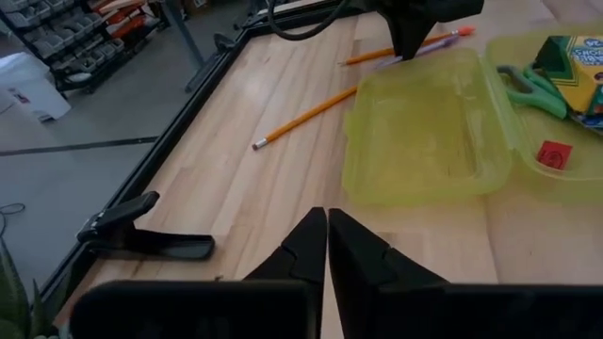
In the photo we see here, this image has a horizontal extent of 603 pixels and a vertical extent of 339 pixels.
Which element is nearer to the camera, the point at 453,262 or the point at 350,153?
the point at 453,262

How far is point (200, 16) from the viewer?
14.435ft

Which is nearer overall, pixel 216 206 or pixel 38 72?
pixel 216 206

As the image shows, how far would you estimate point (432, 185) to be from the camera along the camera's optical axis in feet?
0.895

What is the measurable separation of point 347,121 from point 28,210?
2.950 metres

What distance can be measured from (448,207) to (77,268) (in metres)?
0.376

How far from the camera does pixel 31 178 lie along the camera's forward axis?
2677mm

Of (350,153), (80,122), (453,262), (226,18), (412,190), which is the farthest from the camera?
(226,18)

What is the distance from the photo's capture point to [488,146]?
28.7cm

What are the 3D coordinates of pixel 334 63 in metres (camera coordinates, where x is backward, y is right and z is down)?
(-0.497, 0.051, -0.178)

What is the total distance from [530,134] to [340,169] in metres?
0.183

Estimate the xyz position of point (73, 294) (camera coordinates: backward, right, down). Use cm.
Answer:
(-31.1, -23.8, 12.5)

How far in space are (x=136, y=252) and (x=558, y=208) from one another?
37.8 cm

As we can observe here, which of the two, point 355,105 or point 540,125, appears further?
point 355,105

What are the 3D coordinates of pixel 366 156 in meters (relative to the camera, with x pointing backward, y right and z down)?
(-0.328, 0.068, -0.017)

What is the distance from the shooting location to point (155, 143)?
1.467ft

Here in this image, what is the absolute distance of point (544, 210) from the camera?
0.234 meters

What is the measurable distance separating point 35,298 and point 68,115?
13.667 ft

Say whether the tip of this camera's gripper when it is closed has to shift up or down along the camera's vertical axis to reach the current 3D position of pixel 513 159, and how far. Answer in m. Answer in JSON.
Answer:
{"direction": "up", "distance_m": 0.030}

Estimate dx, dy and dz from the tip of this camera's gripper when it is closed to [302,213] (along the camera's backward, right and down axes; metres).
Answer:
(-0.191, -0.011, 0.021)

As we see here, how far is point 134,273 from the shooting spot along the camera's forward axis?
0.309 m

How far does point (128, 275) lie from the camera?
1.015ft

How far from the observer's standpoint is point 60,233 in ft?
6.674

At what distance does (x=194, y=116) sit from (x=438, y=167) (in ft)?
1.277

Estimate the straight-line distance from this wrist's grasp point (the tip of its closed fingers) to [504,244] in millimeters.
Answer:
185

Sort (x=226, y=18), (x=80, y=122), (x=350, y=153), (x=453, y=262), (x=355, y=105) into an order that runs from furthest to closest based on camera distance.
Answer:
(x=226, y=18) → (x=80, y=122) → (x=355, y=105) → (x=350, y=153) → (x=453, y=262)

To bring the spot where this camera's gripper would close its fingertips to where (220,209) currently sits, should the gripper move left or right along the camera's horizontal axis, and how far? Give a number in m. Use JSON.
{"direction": "left", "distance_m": 0.103}
